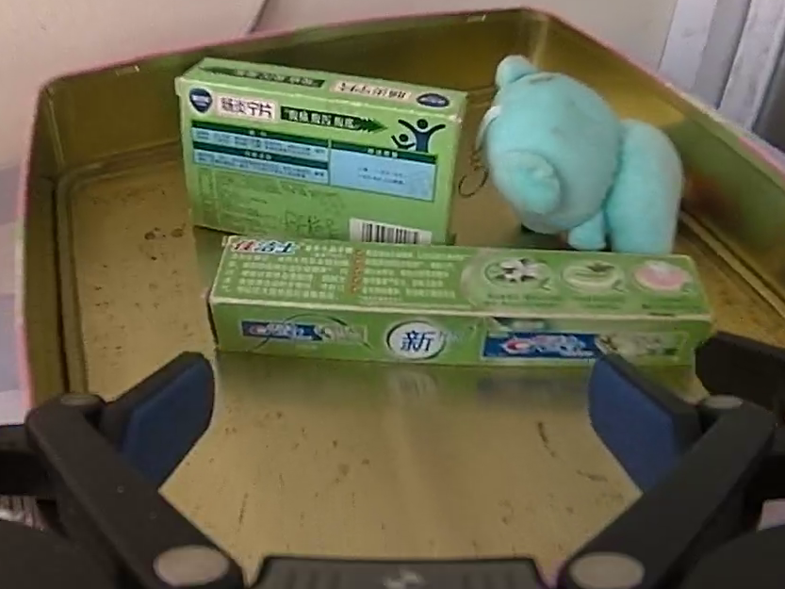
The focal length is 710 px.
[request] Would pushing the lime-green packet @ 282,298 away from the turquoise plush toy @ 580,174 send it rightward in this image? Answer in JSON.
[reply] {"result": "no"}
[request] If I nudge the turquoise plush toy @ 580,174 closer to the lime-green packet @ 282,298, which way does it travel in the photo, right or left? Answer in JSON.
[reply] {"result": "left"}
